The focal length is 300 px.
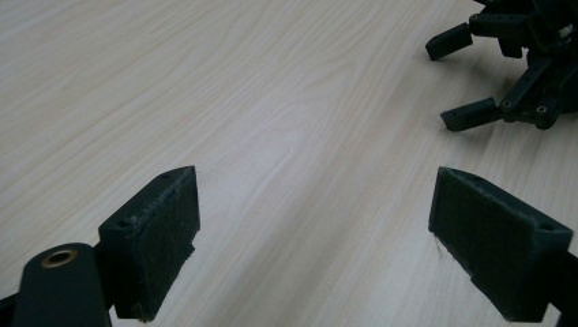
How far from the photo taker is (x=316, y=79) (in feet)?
0.947

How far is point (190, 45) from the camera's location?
0.295 metres

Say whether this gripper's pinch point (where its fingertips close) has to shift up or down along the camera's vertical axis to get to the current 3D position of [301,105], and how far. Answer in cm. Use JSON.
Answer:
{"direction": "up", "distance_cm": 6.0}

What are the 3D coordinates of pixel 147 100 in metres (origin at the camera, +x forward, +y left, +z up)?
(0.255, 0.122, 0.055)

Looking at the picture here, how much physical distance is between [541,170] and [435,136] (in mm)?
95

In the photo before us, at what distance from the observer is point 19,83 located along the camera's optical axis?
25.2 cm

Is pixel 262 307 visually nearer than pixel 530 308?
No

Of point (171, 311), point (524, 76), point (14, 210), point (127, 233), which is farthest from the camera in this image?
point (524, 76)

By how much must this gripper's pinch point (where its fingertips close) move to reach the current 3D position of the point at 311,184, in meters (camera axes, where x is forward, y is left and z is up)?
(0.116, -0.008, -0.009)

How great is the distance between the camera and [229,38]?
30.5cm

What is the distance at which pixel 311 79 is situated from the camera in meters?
0.288

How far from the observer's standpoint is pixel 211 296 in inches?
7.24

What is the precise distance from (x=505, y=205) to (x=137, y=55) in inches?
12.24

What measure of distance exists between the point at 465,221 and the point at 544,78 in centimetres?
22.6

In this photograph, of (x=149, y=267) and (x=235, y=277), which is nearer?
(x=149, y=267)

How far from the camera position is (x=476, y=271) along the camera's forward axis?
78mm

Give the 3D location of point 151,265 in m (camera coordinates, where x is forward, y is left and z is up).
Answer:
(0.068, 0.032, -0.024)

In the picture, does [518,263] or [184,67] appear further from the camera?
[184,67]

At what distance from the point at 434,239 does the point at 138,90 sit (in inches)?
10.68

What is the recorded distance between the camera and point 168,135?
23.9 cm

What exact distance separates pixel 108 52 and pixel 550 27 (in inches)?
14.92

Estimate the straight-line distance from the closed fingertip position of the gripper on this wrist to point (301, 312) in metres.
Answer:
0.111

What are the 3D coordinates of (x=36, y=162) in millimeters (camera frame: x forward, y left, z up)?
(216, 187, 1)

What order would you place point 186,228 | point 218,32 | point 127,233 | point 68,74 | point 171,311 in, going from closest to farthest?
point 127,233 → point 186,228 → point 171,311 → point 68,74 → point 218,32

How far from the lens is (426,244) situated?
0.214 metres

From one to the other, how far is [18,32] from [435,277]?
0.422m

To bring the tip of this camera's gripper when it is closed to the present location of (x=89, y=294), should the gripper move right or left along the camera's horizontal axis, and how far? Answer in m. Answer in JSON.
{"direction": "left", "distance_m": 0.044}
